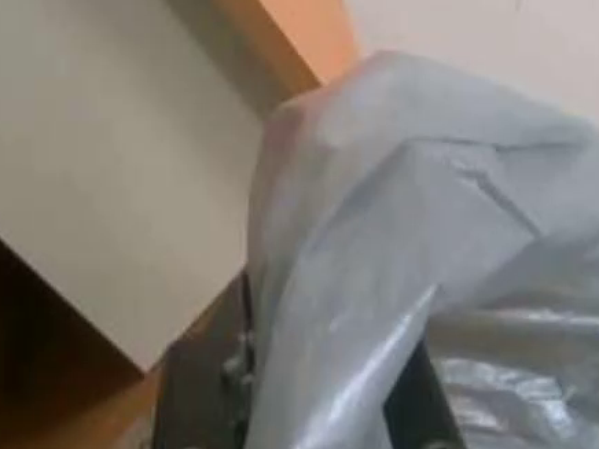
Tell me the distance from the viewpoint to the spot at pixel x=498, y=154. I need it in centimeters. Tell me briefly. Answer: The z-distance from the camera to the spot at pixel x=498, y=154 is 13.4 cm.
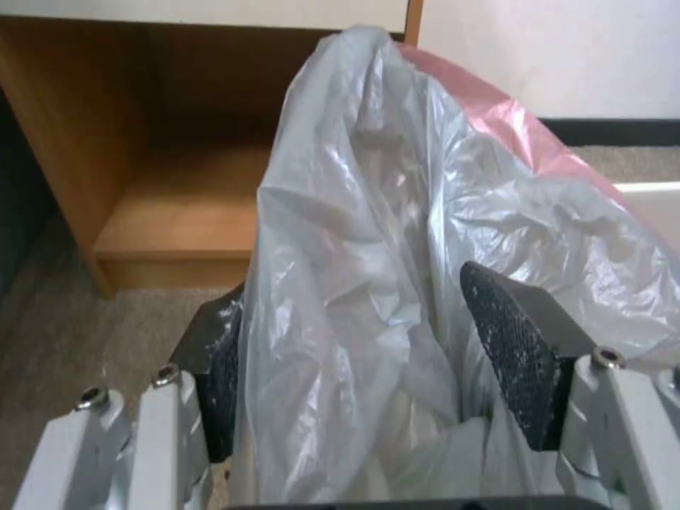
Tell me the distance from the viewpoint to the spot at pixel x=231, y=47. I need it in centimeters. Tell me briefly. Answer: The z-distance from the camera to the spot at pixel x=231, y=47 is 58.8 cm.
